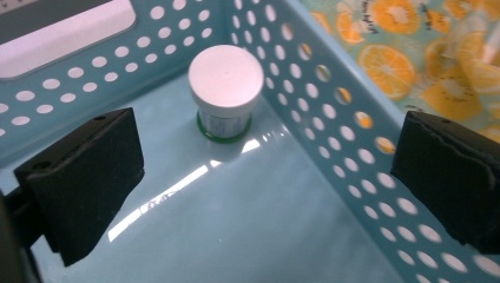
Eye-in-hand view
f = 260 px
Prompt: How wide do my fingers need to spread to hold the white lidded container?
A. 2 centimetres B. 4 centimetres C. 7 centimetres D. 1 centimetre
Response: B. 4 centimetres

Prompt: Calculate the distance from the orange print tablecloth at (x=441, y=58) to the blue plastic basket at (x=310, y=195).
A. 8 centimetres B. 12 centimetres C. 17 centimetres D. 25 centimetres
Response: C. 17 centimetres

